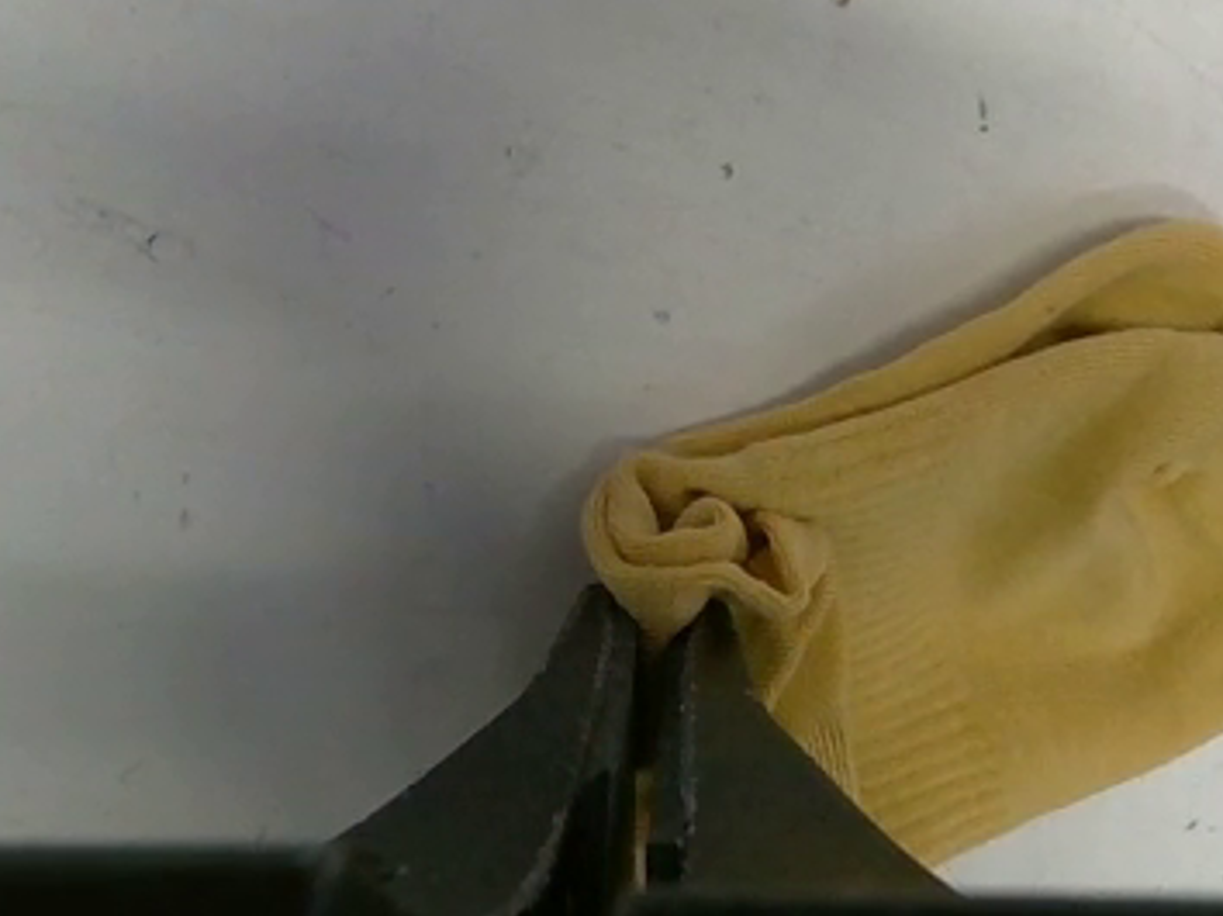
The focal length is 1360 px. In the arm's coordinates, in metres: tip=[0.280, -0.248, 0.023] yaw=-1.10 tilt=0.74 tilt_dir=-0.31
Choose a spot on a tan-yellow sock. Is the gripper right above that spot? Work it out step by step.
Tan-yellow sock: pixel (1045, 547)
Spot straight below the gripper: (612, 577)
Error right in the image: about 0.054 m
Error up in the image: about -0.003 m
Image right, in the arm's axes = (cos(yaw), sin(yaw)) = (cos(-1.10), sin(-1.10)) = (0.454, -0.891)
Image up, in the arm's axes = (-sin(yaw), cos(yaw)) = (0.891, 0.454)
Move = error right * image right + error up * image up = 0.054 * (0.454, -0.891) + (-0.003) * (0.891, 0.454) = (0.022, -0.049) m
Target = tip + move = (0.280, -0.248) + (0.022, -0.049) = (0.302, -0.297) m
Length of the move = sqrt(0.022^2 + (-0.049)^2) = 0.054 m
Lined up (within 0.02 m)? 0.054 >= 0.02, so no
